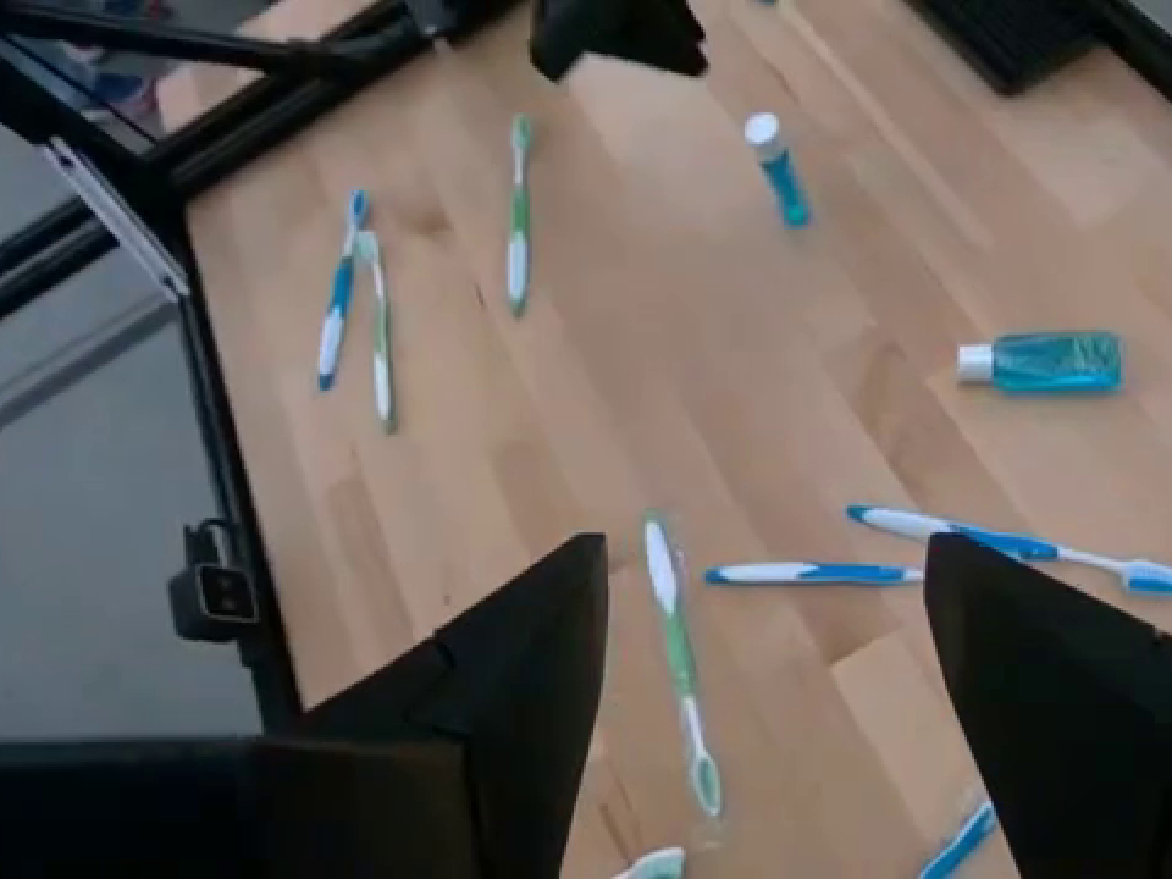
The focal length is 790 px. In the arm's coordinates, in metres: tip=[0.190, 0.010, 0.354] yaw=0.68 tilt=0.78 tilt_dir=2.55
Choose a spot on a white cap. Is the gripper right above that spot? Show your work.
White cap: pixel (975, 357)
Spot straight below the gripper: (910, 702)
Error right in the picture ≈ 0.058 m
Error up in the picture ≈ 0.197 m
Picture right, in the arm's axes = (cos(yaw), sin(yaw)) = (cos(0.68), sin(0.68)) = (0.778, 0.629)
Picture up, in the arm's axes = (-sin(yaw), cos(yaw)) = (-0.629, 0.778)
Move = error right × picture right + error up × picture up = 0.058 × (0.778, 0.629) + 0.197 × (-0.629, 0.778) = (-0.079, 0.190) m
Target = tip + move = (0.190, 0.010) + (-0.079, 0.190) = (0.111, 0.200) m
Distance to move = √((-0.079)² + 0.190²) = 0.206 m
Lined up (within 0.02 m)? 0.206 ≥ 0.02, so no
